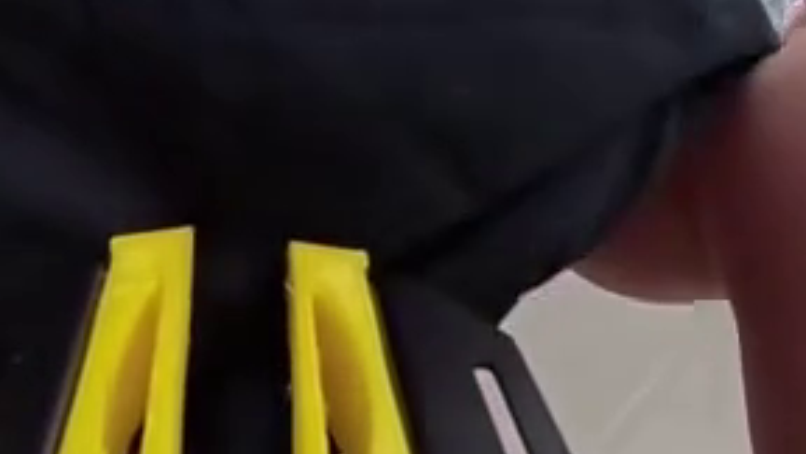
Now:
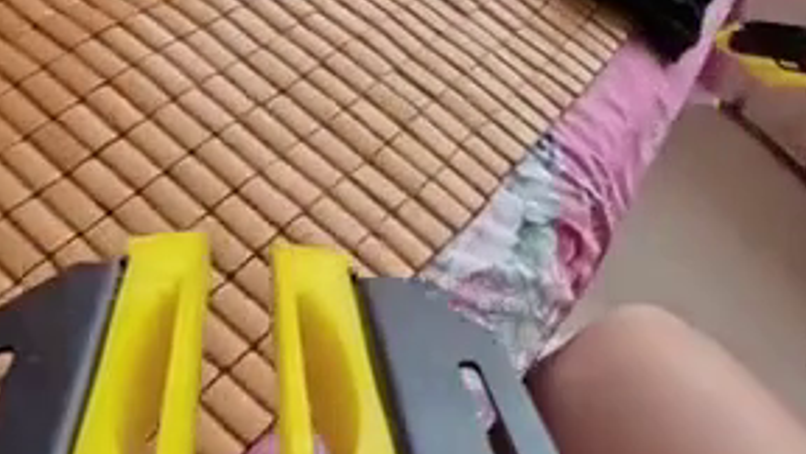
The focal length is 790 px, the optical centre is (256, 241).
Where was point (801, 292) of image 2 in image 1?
out of view
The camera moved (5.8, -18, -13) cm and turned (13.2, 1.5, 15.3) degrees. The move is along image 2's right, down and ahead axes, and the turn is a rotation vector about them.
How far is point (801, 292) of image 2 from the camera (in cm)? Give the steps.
Same point in image 1: out of view, so can't triangulate
Depth by eye: about 141.0 cm
